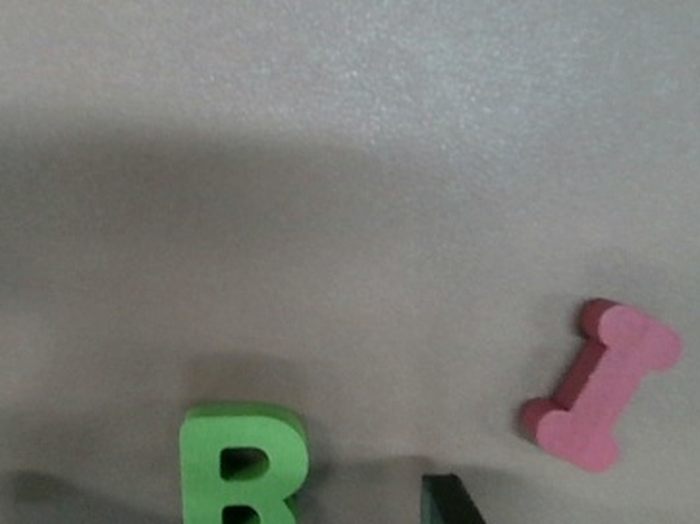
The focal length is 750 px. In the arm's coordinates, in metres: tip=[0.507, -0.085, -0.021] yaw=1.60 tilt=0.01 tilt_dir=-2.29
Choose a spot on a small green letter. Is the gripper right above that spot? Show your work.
Small green letter: at (242, 447)
Where the gripper would land: (203, 490)
Offset right in the image ≈ 0.009 m
Offset up in the image ≈ 0.016 m
Image right, in the arm's axes = (cos(yaw), sin(yaw)) = (cos(1.60), sin(1.60)) = (-0.029, 1.000)
Image up, in the arm's axes = (-sin(yaw), cos(yaw)) = (-1.000, -0.029)
Move = offset right · image right + offset up · image up = 0.009 · (-0.029, 1.000) + 0.016 · (-1.000, -0.029) = (-0.016, 0.009) m
Target = tip + move = (0.507, -0.085) + (-0.016, 0.009) = (0.491, -0.076) m
Distance to move = √((-0.016)² + 0.009²) = 0.018 m
Lined up (within 0.02 m)? 0.018 < 0.02, so yes
